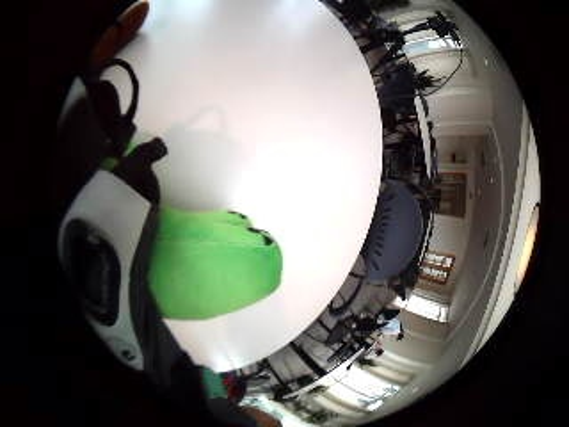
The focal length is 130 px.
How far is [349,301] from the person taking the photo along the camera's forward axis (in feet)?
1.718
